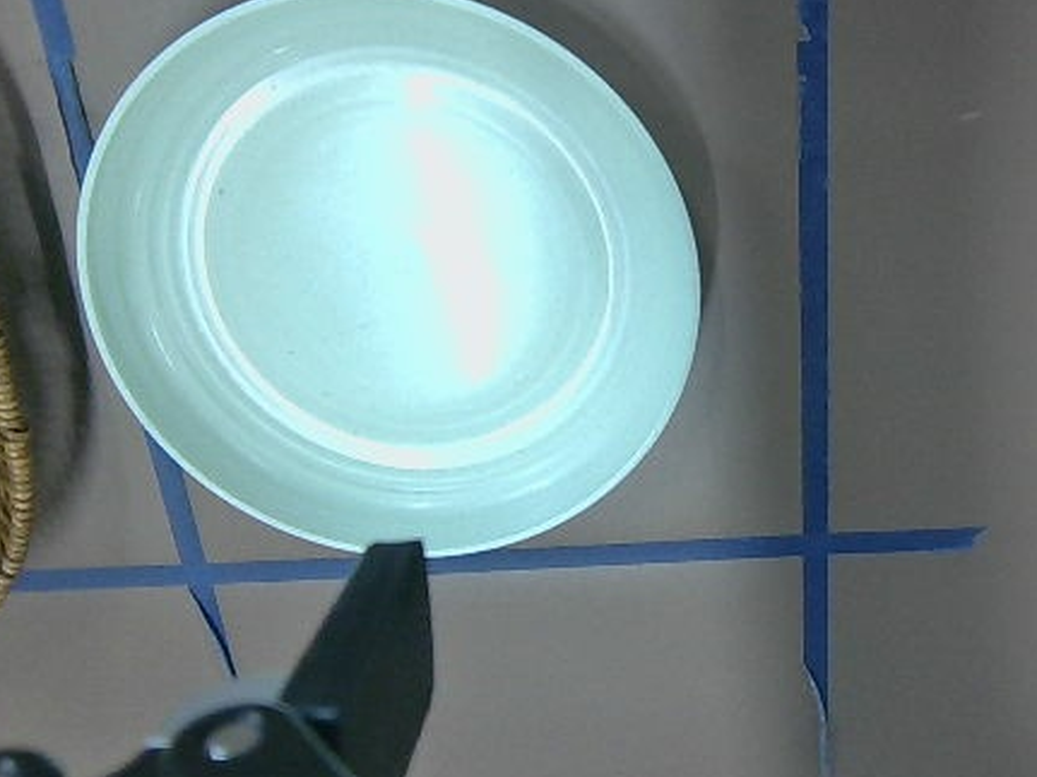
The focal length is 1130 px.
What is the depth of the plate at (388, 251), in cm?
35.7
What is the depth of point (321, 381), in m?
0.391
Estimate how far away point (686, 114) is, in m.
0.362
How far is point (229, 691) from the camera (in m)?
0.454
